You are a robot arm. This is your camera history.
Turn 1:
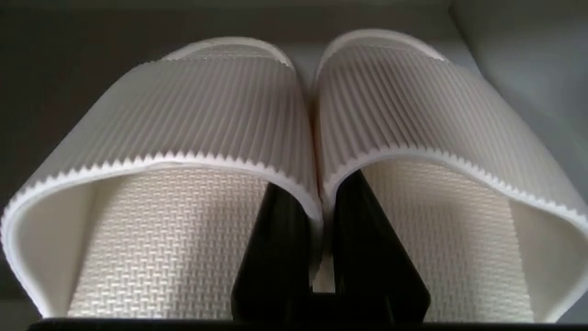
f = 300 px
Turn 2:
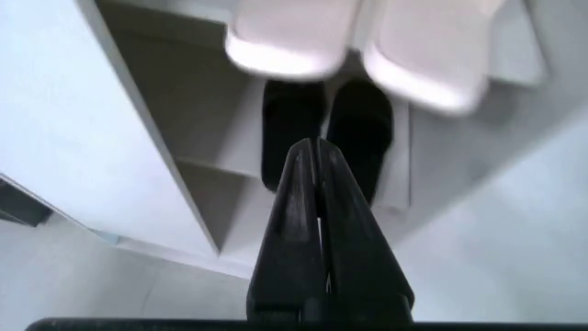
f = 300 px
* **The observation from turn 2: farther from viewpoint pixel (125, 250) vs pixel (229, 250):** pixel (125, 250)
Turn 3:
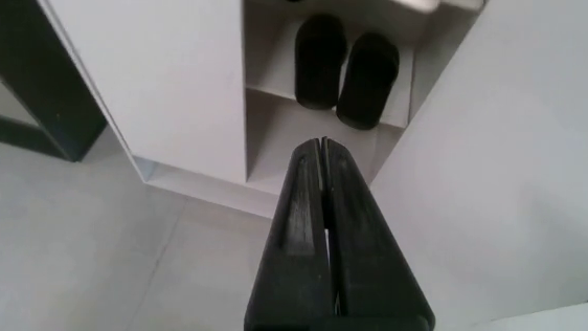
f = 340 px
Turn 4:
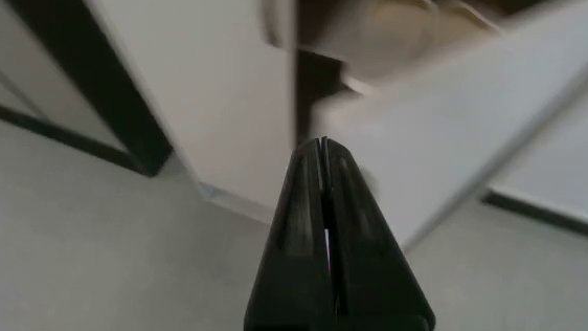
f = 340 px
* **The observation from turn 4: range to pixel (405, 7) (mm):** 435
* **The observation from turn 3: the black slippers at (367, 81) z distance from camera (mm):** 579
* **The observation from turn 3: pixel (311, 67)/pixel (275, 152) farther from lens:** pixel (275, 152)
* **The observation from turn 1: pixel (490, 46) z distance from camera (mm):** 253
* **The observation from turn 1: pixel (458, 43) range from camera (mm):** 249
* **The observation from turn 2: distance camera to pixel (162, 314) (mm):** 623
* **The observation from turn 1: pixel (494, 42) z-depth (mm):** 248
